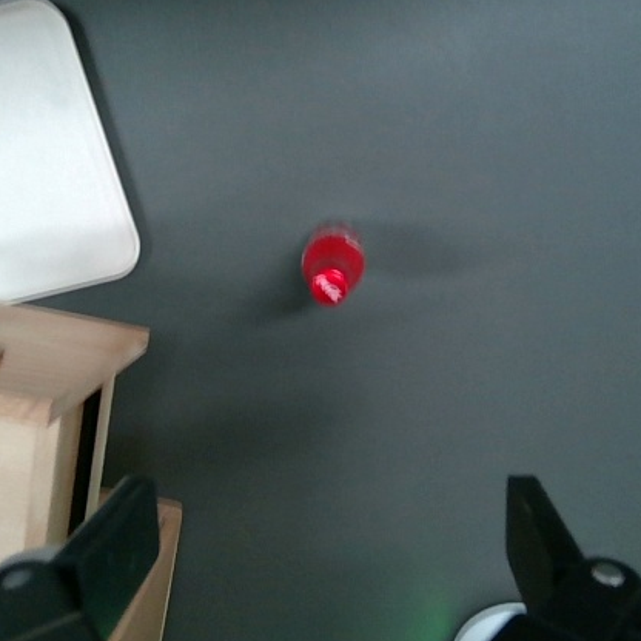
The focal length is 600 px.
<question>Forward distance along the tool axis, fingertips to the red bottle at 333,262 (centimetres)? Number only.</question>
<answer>30.8</answer>
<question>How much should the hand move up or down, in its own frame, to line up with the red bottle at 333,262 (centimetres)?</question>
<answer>3.0 up</answer>
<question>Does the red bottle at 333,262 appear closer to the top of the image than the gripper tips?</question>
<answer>yes</answer>
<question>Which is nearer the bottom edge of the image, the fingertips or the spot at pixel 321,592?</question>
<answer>the spot at pixel 321,592</answer>
